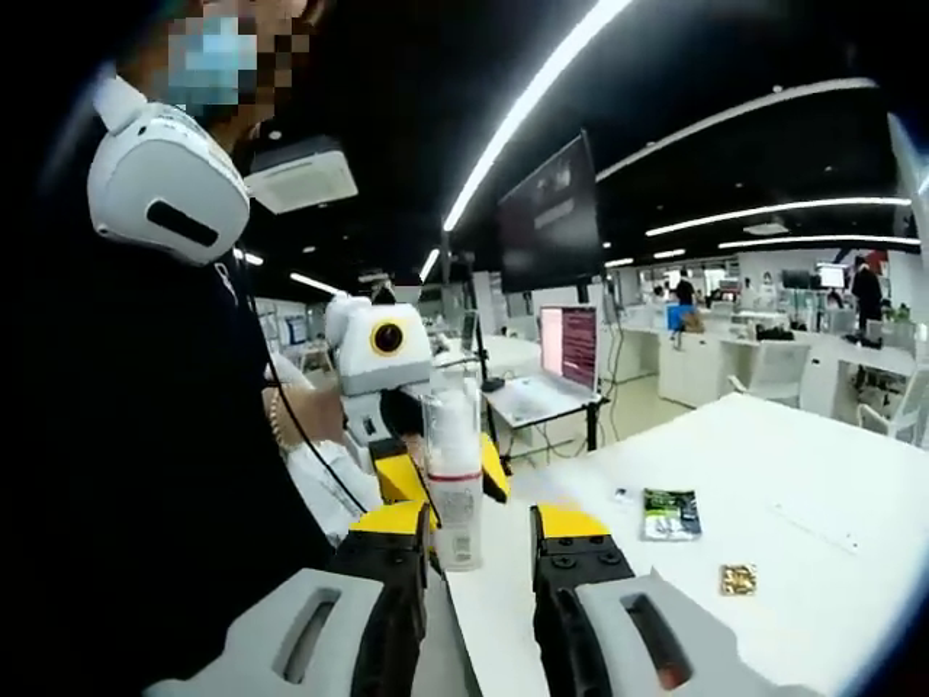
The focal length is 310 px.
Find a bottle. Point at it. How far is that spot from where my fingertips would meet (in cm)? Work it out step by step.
Where the fingertips would meet: at (508, 486), depth ≈ 12.8 cm
Bottle: at (453, 405), depth ≈ 13.7 cm
Forward = object depth - fingertip depth = 13.7 - 12.8 = 0.9 cm
Right of the fingertips ≈ -2.5 cm
Down from the fingertips ≈ -3.5 cm
Straight-line distance = √(forward² + right² + down²) = √(0.9² + (-2.5)² + (-3.5)²) = 4.4 cm
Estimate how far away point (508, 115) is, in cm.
174.1
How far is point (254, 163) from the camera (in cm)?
150.3
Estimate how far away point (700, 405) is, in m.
2.35
